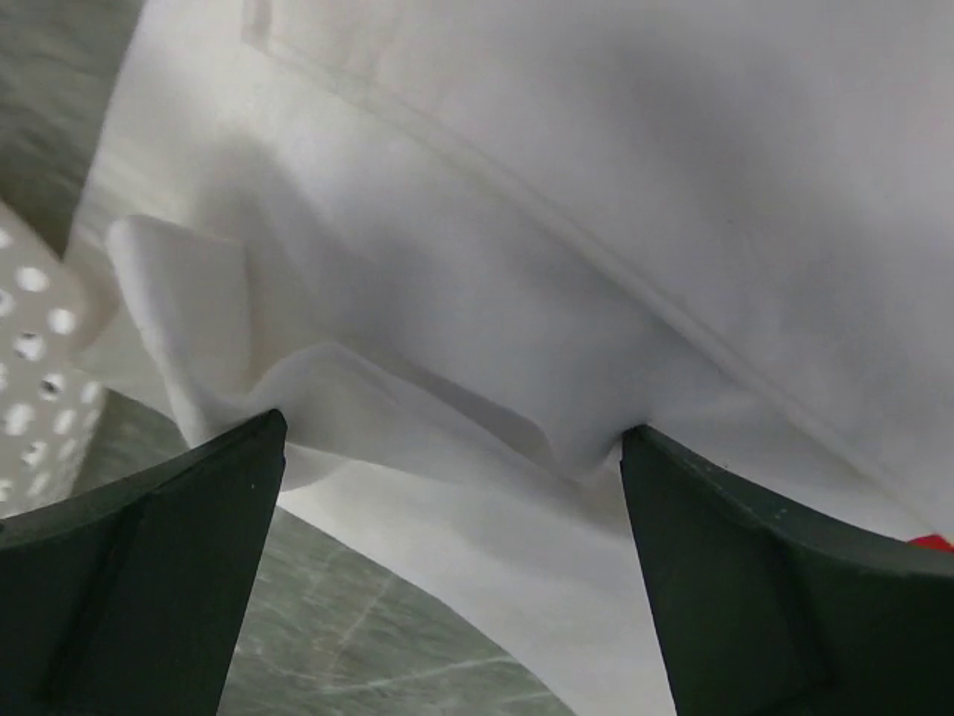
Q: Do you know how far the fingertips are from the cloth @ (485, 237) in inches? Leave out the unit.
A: 2
